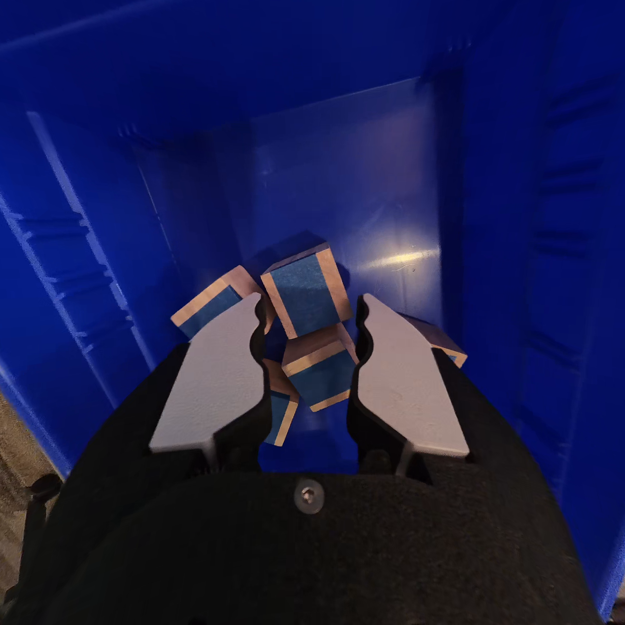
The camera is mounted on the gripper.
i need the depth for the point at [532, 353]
about 12.7 centimeters
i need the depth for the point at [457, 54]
about 12.3 centimeters
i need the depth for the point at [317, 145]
about 14.7 centimeters
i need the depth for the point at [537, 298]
about 11.9 centimeters
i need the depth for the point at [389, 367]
about 8.4 centimeters
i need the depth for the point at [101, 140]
about 12.9 centimeters
